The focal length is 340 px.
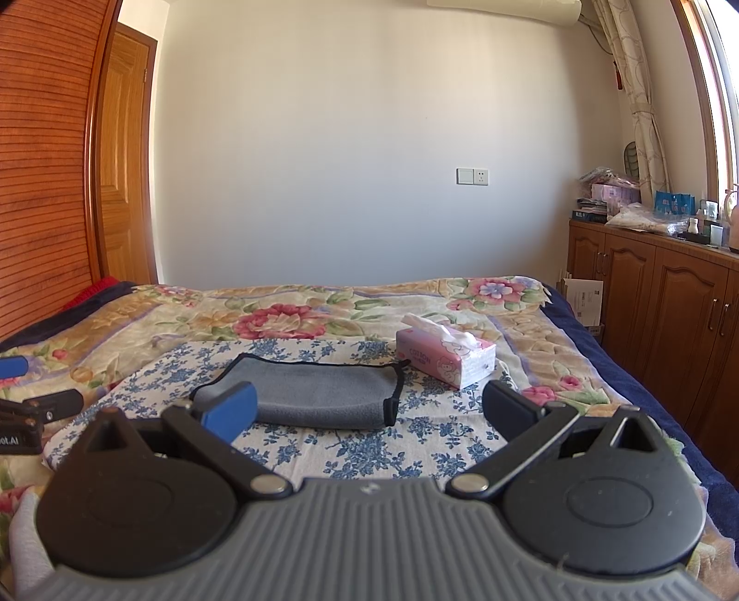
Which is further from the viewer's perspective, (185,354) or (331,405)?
(185,354)

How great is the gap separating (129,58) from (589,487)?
8.068 ft

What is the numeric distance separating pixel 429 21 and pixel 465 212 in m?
1.149

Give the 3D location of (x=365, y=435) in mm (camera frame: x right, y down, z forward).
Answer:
(-8, 163, 400)

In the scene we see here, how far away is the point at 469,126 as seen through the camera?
1574mm

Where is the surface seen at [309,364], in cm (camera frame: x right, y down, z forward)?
(-10.9, 10.5, 58.0)

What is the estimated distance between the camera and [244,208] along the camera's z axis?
178.5 centimetres

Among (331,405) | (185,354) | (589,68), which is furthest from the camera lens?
(589,68)

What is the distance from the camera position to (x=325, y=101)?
5.203ft

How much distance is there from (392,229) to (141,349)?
136.7 centimetres

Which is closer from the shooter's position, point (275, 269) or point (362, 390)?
point (362, 390)

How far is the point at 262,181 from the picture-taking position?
5.688ft

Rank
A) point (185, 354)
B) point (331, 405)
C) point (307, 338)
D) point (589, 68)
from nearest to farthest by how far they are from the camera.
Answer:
point (331, 405) < point (185, 354) < point (307, 338) < point (589, 68)

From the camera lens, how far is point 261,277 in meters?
1.897

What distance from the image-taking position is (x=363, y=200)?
1.736m

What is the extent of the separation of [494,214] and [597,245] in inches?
22.63

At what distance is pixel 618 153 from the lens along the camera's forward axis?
1.487 metres

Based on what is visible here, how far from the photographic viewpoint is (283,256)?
1852 mm

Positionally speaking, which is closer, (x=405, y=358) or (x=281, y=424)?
(x=281, y=424)

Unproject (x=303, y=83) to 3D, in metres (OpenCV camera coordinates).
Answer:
(-0.372, -1.196, 1.558)

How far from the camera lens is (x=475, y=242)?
1.748 m

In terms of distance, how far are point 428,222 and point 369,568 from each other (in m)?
1.787

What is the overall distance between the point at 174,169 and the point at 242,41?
892mm
